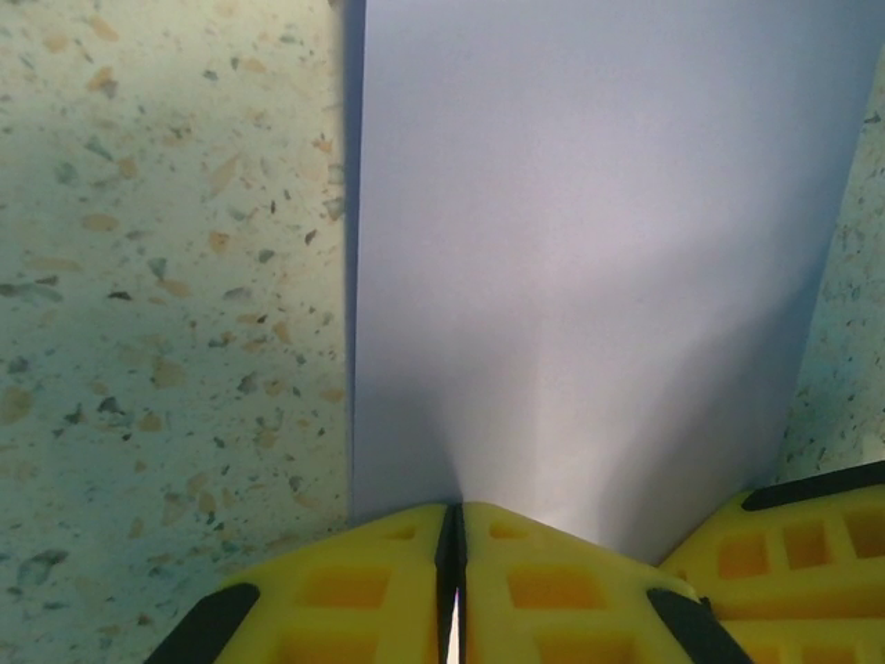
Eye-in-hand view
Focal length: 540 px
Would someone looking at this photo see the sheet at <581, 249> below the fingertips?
No.

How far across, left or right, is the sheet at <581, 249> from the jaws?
0.9 inches to the right, more or less.

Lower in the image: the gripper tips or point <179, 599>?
Point <179, 599> is lower in the image.

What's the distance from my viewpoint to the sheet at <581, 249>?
Maybe 3.6 inches.

